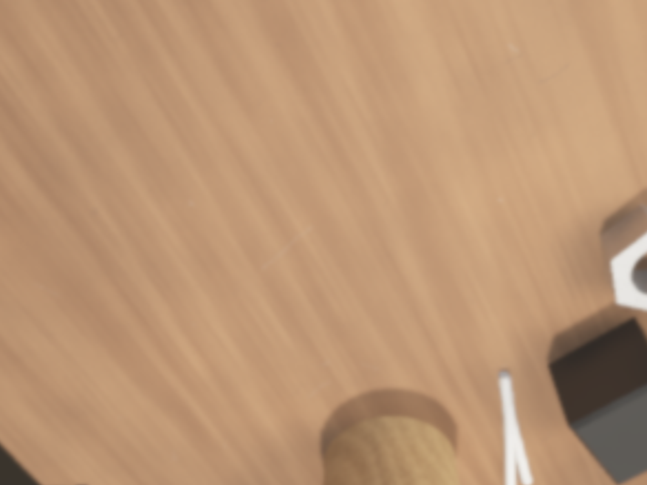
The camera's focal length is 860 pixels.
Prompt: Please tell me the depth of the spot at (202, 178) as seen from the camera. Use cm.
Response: about 23.8 cm

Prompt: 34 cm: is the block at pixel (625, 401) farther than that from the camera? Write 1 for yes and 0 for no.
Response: 0

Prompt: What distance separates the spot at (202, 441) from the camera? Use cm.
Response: about 28.9 cm

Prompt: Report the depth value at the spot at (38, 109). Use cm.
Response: about 22.9 cm

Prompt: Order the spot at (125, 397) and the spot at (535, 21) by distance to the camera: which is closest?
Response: the spot at (535, 21)

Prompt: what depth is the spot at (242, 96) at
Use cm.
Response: about 22.6 cm

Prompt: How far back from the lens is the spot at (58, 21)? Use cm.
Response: about 21.7 cm

